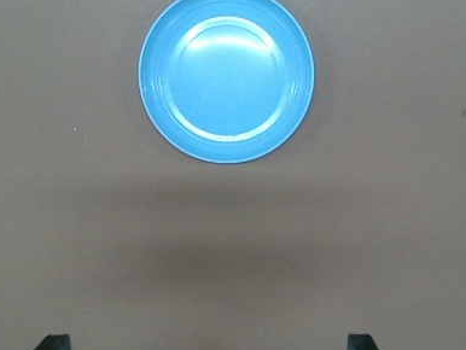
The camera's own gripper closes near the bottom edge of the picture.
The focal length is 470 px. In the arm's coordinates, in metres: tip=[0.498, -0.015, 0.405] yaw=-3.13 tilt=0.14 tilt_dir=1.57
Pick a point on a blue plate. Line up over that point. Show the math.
Blue plate: at (226, 75)
Where the gripper would land: (231, 145)
Offset right in the image ≈ -0.005 m
Offset up in the image ≈ 0.082 m
Image right, in the arm's axes = (cos(yaw), sin(yaw)) = (cos(-3.13), sin(-3.13)) = (-1.000, -0.012)
Image up, in the arm's axes = (-sin(yaw), cos(yaw)) = (0.012, -1.000)
Move = offset right × image right + offset up × image up = -0.005 × (-1.000, -0.012) + 0.082 × (0.012, -1.000) = (0.006, -0.082) m
Target = tip + move = (0.498, -0.015) + (0.006, -0.082) = (0.504, -0.097) m
Length of the move = √(0.006² + (-0.082)²) = 0.082 m
Lined up to begin with (within 0.02 m)? 0.082 ≥ 0.02, so no
